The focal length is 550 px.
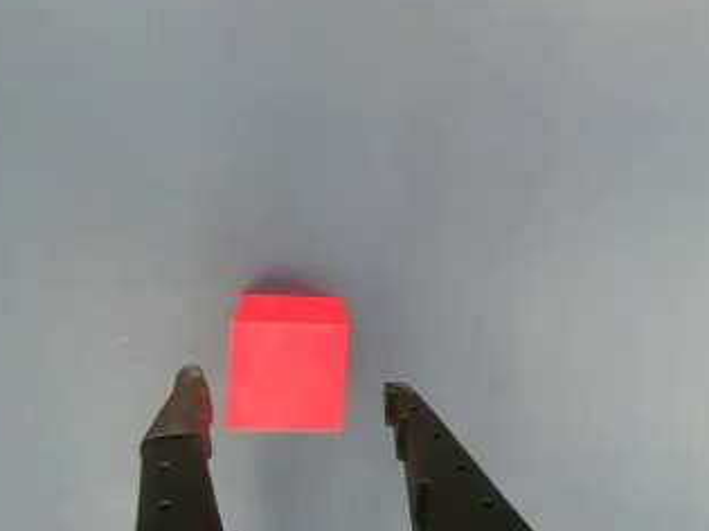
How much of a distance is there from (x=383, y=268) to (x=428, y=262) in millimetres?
14

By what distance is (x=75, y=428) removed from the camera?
6.61 inches

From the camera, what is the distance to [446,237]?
16.7cm

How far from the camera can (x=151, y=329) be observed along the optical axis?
16.6 cm

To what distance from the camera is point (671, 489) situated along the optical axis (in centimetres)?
18.3

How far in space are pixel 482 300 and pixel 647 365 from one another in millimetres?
57

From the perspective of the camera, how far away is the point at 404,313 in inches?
6.65

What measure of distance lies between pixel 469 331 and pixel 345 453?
54 millimetres

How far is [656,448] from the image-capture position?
0.181m

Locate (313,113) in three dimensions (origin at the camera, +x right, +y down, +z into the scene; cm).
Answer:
(-1.2, -4.4, 16.0)

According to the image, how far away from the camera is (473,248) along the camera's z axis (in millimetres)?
168

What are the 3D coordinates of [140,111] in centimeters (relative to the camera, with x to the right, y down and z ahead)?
(-6.1, -4.4, 15.7)

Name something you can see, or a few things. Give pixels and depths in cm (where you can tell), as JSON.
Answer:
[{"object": "red cube", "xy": [289, 363]}, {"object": "blue desk", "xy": [653, 59], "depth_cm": 16.3}]

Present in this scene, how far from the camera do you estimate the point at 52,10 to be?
15.2 centimetres

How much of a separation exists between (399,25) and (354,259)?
0.069m
